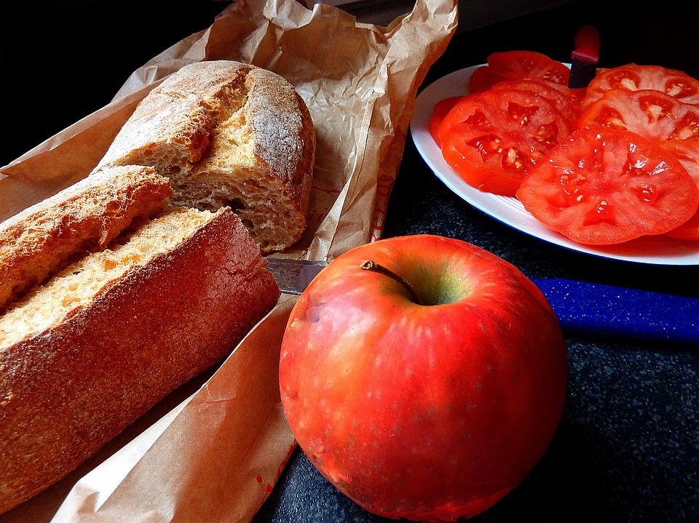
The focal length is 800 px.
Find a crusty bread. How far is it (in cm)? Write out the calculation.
Position in the image: (227, 146)
Endpoints: (144, 98), (309, 193)
Size in pixels = sqrt((309 - 144)^2 + (193 - 98)^2) = 190 px
Real size: about 9.2 cm
Depth = focal length * real size / size in pixels = 800 * 9.2 / 190 = 38.7 cm
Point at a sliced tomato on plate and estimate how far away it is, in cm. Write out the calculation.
Position in the image: (500, 137)
Endpoints: (443, 156), (563, 116)
Size in pixels = sqrt((563 - 443)^2 + (156 - 116)^2) = 126 px
Real size: about 6.2 cm
Depth = focal length * real size / size in pixels = 800 * 6.2 / 126 = 39.4 cm
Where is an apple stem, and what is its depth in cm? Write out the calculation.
Position in the image: (393, 276)
Endpoints: (365, 260), (424, 302)
Size in pixels = sqrt((424 - 365)^2 + (302 - 260)^2) = 72 px
Real size: about 2.3 cm
Depth = focal length * real size / size in pixels = 800 * 2.3 / 72 = 25.6 cm
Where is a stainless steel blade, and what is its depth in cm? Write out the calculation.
Position in the image: (294, 273)
Endpoints: (271, 273), (327, 264)
Size in pixels = sqrt((327 - 271)^2 + (273 - 264)^2) = 57 px
Real size: about 2.5 cm
Depth = focal length * real size / size in pixels = 800 * 2.5 / 57 = 35.1 cm
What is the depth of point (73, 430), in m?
0.295
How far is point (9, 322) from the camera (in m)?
0.296
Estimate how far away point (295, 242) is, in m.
0.398
